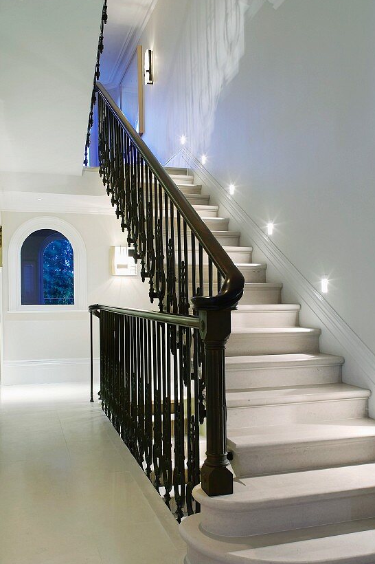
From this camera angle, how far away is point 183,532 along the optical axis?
7.82 ft

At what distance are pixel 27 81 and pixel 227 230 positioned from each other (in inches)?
88.5

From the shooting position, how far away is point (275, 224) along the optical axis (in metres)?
4.56

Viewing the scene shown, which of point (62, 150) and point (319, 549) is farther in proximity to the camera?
point (62, 150)

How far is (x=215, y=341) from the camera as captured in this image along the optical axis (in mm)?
2400

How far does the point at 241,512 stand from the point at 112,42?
9342 millimetres

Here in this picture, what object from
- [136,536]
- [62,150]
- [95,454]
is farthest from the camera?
[62,150]

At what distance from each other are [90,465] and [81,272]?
4.39 meters

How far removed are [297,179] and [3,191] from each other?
4.17 m

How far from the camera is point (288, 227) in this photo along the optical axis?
4351mm

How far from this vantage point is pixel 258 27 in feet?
15.7

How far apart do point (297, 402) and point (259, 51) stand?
318 cm

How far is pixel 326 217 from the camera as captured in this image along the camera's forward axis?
375cm

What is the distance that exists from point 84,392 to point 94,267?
1.96m

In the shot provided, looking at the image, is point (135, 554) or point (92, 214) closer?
point (135, 554)

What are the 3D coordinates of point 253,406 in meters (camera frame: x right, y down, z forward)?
(0.37, 0.69, 3.10)

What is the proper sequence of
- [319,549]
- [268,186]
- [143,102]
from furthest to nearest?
[143,102], [268,186], [319,549]

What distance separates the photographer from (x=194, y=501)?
2.70 meters

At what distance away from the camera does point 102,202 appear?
7.57 metres

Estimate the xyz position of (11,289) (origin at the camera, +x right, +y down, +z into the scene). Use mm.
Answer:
(-2358, 92, 7501)

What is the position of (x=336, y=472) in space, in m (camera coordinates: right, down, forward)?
(0.73, 0.93, 2.71)

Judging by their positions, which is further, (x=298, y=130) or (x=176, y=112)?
(x=176, y=112)

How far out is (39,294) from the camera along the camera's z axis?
25.3 ft
